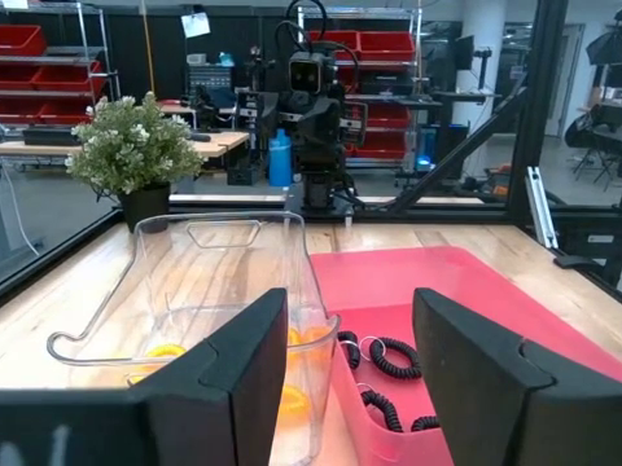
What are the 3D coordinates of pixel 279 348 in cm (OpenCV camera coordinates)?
(-0.7, 2.5, 8.9)

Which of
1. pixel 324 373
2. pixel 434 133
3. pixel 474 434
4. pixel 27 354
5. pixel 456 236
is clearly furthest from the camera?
pixel 434 133

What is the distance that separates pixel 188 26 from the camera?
363.2 cm

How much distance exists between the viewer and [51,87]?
3.693 metres

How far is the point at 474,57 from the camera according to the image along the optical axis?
3.638m

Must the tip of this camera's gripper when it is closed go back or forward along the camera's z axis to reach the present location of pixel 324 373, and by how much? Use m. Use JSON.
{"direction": "forward", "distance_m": 0.216}

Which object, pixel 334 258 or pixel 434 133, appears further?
pixel 434 133

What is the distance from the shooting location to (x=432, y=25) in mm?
3642

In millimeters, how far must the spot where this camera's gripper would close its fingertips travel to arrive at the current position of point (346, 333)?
322

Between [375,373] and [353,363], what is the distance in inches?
0.86

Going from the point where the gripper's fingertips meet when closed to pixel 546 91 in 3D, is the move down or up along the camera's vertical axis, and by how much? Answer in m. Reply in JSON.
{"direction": "up", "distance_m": 0.247}

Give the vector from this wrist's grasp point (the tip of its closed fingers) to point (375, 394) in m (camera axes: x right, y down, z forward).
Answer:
(0.040, 0.107, 0.219)

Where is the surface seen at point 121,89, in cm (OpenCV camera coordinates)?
(-172.4, -130.0, 381.7)

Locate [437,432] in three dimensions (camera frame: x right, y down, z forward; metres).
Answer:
(0.072, 0.114, 0.236)

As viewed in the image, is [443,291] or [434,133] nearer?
[443,291]

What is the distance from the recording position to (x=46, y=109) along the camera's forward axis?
12.419 ft

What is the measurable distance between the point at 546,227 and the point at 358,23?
335.8 centimetres

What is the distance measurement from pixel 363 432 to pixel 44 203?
364.9cm

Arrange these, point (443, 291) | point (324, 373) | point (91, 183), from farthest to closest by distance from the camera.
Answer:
point (91, 183) → point (443, 291) → point (324, 373)

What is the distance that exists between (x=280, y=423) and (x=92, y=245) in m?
0.480

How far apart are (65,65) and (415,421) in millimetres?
4340

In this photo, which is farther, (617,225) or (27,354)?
(617,225)

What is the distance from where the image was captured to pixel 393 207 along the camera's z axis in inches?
30.36

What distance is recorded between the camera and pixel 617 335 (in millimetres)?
442

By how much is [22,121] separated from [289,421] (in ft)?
14.752

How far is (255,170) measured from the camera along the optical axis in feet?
9.326

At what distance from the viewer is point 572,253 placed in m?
0.684
